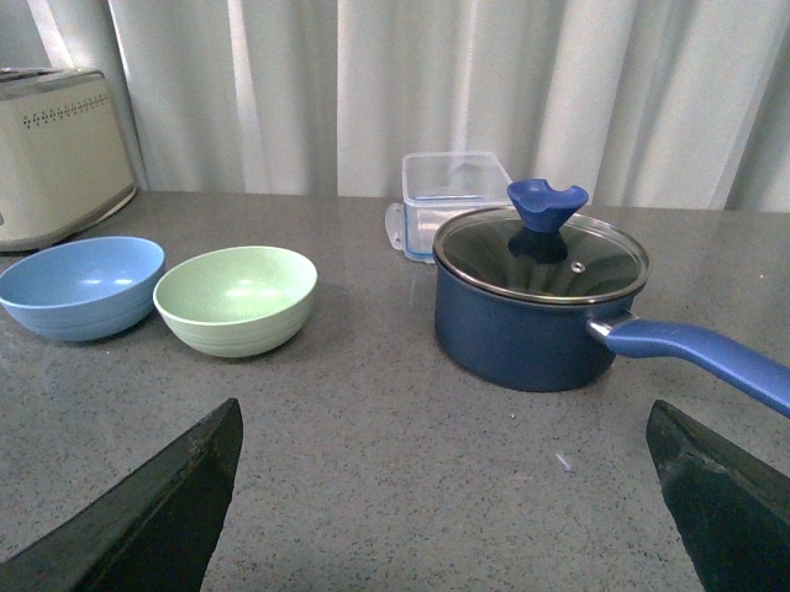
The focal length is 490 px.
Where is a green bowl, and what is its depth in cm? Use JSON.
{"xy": [235, 302], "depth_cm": 47.2}
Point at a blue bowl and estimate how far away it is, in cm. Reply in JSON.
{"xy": [80, 290], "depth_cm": 48.2}
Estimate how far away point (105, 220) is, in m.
0.69
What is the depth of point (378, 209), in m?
0.72
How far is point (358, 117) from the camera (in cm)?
71.1
